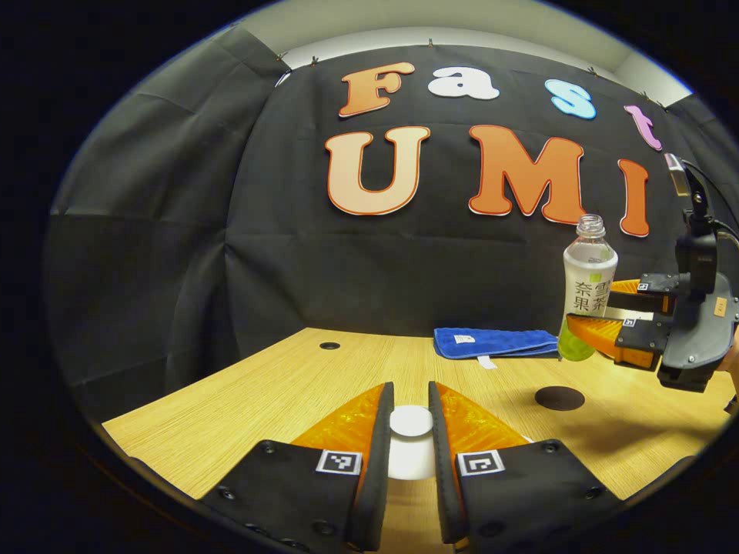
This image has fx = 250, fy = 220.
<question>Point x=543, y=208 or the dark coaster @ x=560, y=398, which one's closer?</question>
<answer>the dark coaster @ x=560, y=398</answer>
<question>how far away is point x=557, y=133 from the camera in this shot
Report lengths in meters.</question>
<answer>around 0.448 m</answer>
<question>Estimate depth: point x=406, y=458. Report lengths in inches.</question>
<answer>around 2.9 in</answer>
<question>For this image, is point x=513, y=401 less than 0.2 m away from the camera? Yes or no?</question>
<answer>no</answer>
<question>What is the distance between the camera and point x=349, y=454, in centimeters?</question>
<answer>around 6.6 cm</answer>
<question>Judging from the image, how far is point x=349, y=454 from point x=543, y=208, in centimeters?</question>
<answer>around 71.1 cm</answer>
